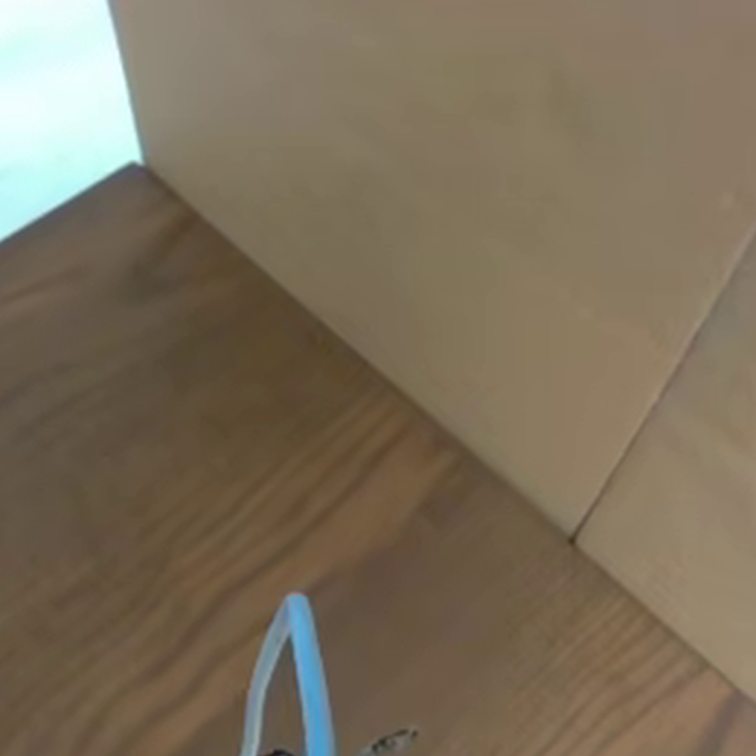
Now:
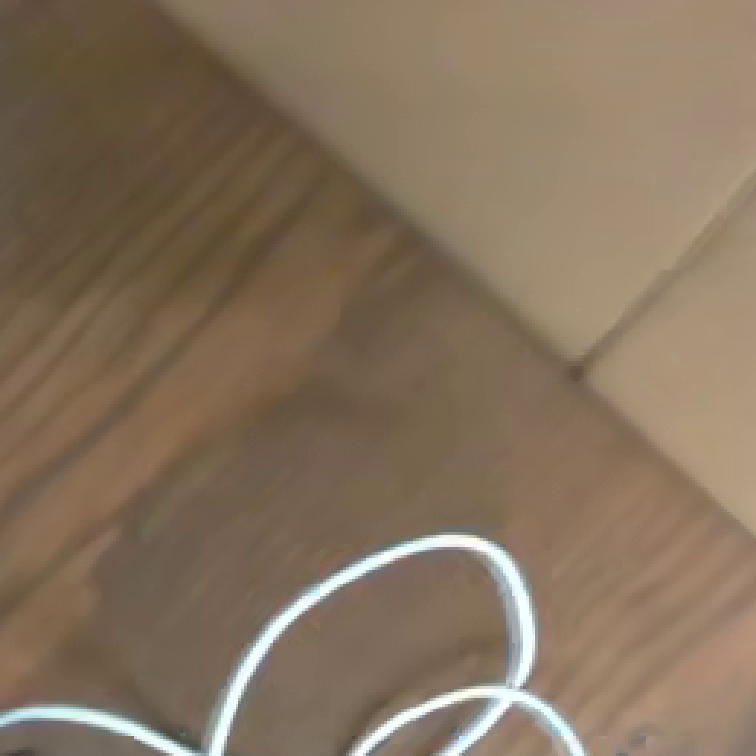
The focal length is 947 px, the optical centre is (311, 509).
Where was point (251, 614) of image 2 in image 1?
[366, 676]
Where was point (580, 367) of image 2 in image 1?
[573, 537]
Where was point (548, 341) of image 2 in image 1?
[552, 521]
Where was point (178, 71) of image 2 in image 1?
[325, 357]
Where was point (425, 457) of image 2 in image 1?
[476, 586]
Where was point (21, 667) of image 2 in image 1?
[221, 701]
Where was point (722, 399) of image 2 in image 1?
[653, 546]
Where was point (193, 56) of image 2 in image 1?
[334, 349]
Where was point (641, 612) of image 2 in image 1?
[615, 686]
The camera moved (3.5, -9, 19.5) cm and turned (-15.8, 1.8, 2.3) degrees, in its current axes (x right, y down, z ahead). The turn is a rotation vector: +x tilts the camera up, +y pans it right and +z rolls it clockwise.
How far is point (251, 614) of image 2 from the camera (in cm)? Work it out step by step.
Match in image 1: (366, 676)
Lens distortion: small
Without the rotation = (366, 676) rotated by (15.8, -1.8, -2.3) degrees = (337, 411)
Disparity in y = 411 - 614 = -203 px
Pixels from centre = 411 - 509 = -98 px
Depth = (focal length * move down - pixels from centre * move ahead) / disparity = (947 * (-9) - (-98) * 19.5) / (-203) = (-8523 - (-1911)) / (-203) = -6612 / (-203) = 32.6 cm
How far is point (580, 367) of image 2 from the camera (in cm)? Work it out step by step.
Match in image 1: (573, 537)
Lens distortion: small
Without the rotation = (573, 537) rotated by (15.8, -1.8, -2.3) degrees = (544, 262)
Disparity in y = 262 - 367 = -105 px
Pixels from centre = 262 - 509 = -247 px
Depth = (focal length * move down - pixels from centre * move ahead) / disparity = (947 * (-9) - (-247) * 19.5) / (-105) = (-8523 - (-4816.5)) / (-105) = -3706.5 / (-105) = 35.3 cm
